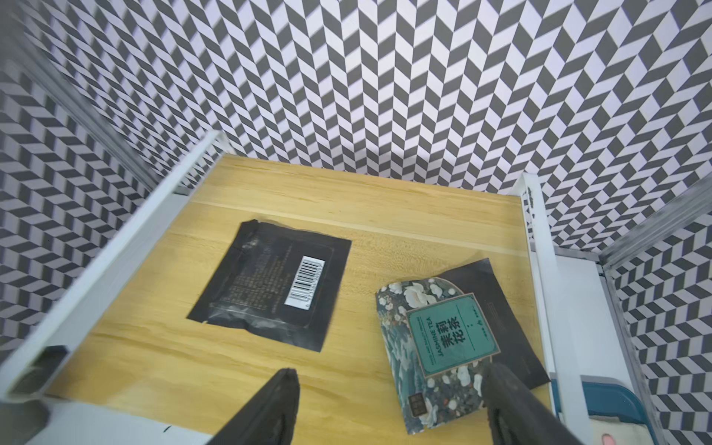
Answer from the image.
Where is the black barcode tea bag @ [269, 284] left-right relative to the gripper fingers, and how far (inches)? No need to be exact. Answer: 3 in to the left to line up with the black barcode tea bag @ [269, 284].
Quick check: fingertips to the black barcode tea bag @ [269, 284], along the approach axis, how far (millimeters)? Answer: Around 75 mm to go.
